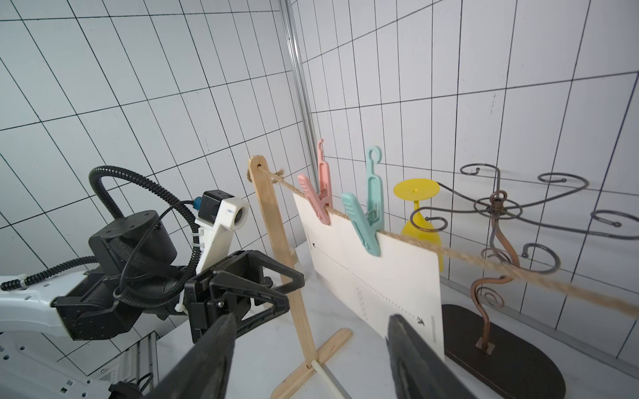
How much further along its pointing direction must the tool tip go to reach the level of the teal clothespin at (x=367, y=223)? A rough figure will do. 8 cm
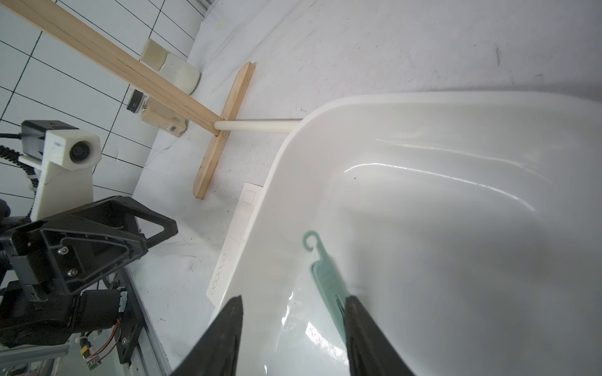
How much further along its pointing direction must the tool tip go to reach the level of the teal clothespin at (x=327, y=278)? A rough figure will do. 5 cm
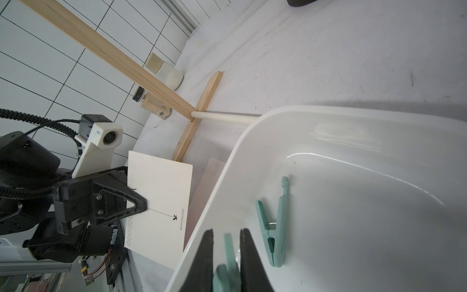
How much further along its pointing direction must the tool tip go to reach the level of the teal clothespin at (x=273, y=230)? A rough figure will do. 5 cm
